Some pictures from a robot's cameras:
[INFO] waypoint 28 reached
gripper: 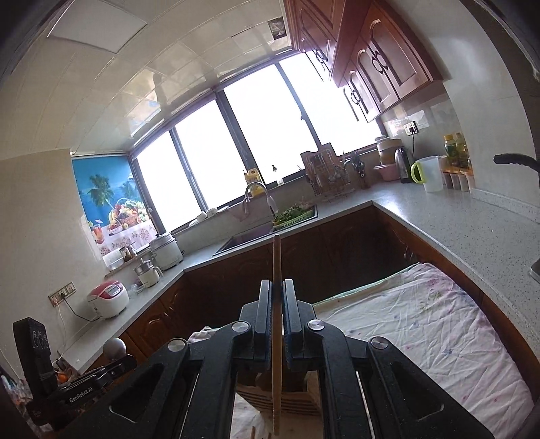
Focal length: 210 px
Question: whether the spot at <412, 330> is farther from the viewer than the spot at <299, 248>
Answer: no

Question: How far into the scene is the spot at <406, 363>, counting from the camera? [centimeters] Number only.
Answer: 5.2

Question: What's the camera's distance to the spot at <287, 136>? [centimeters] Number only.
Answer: 178.0

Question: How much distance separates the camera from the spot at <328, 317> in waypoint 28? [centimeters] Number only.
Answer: 47.9

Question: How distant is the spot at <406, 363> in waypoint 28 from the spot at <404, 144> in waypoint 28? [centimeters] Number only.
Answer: 175.2

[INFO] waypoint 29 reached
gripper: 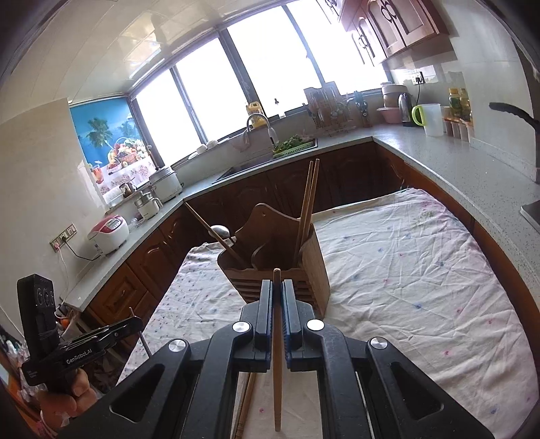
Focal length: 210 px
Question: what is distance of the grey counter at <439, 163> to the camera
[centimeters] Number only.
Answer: 47.5

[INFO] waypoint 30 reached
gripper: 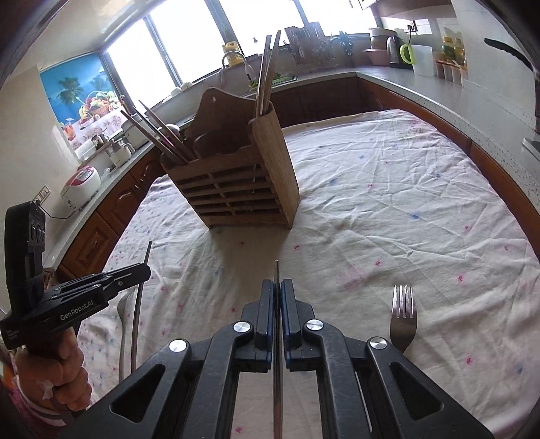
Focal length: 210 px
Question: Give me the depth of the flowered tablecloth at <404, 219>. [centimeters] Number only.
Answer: 20.7

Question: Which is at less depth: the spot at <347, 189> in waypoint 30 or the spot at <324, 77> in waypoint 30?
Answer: spot at <347, 189> in waypoint 30

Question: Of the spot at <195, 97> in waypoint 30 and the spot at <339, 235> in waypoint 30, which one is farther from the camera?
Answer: spot at <195, 97> in waypoint 30

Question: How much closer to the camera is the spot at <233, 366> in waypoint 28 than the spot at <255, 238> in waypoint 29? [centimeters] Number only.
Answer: 27.8

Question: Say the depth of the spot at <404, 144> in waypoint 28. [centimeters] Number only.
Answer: 130.3

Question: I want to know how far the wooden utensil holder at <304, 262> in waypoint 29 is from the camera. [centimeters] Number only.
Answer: 25.5

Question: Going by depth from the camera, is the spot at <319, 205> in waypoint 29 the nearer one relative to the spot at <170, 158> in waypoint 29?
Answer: yes

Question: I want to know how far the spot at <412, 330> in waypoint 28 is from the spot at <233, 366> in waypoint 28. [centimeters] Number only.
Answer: 41.0

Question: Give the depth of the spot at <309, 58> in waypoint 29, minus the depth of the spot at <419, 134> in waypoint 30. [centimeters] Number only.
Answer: 105.1

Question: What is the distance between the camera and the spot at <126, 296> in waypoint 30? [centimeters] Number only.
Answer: 27.2

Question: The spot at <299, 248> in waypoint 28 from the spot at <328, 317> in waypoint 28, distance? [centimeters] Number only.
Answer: 80.8

